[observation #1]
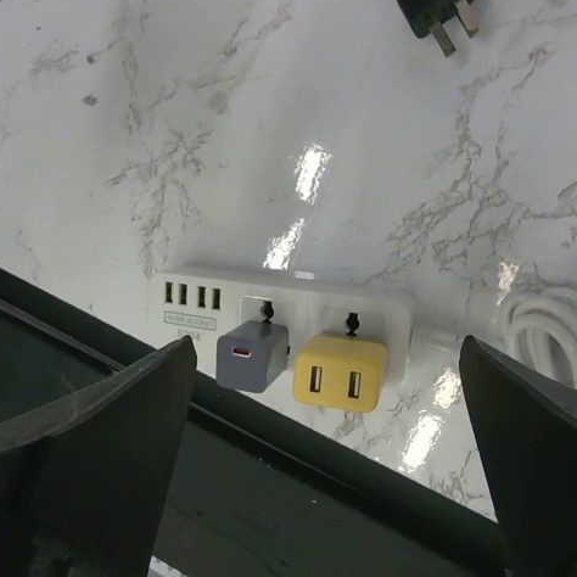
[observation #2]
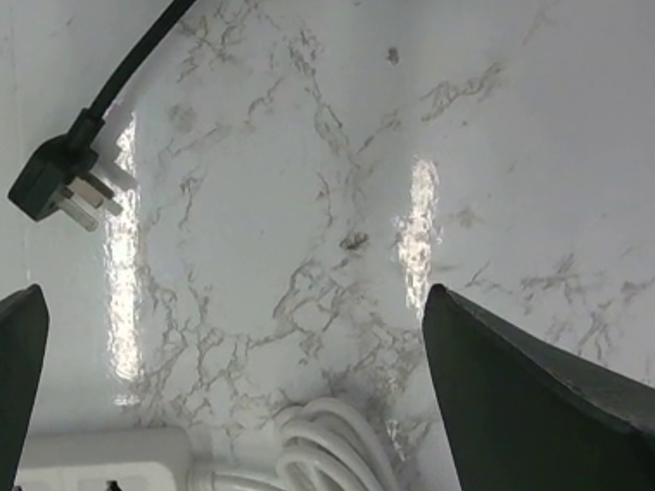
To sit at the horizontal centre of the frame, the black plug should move right.
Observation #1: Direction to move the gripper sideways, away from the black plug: left.
